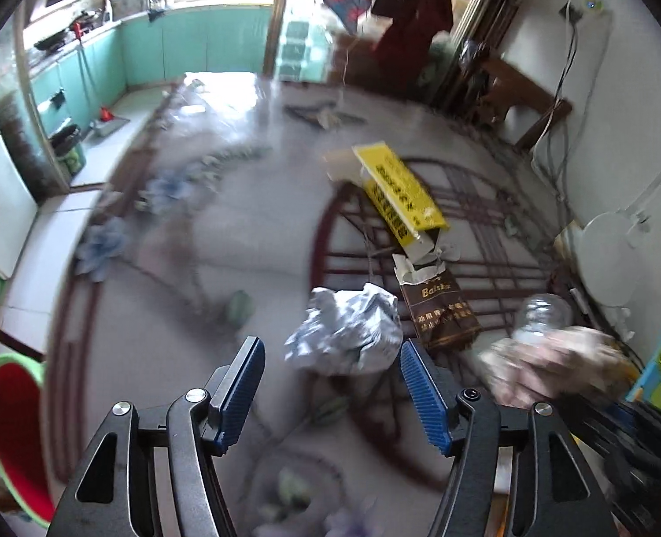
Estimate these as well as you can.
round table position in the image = x=213, y=261
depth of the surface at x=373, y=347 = 0.150 m
